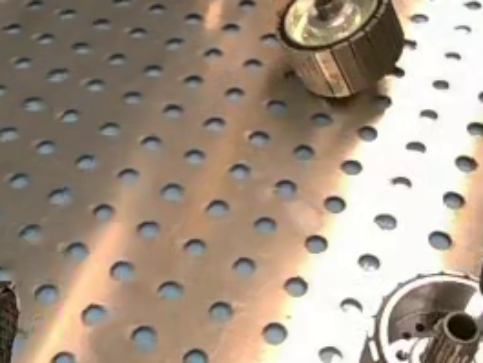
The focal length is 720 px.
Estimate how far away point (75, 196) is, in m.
0.207
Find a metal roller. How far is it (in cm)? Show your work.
Location: (339, 28)
Edges: (290, 57), (394, 12)
Size in pixels = sqrt((394 - 290)**2 + (57 - 12)**2) = 113 px
True size ~ 3.3 cm
Depth = focal length * true size / size in pixels = 720 * 3.3 / 113 = 21.0 cm
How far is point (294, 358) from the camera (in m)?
0.175
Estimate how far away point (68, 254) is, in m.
0.196
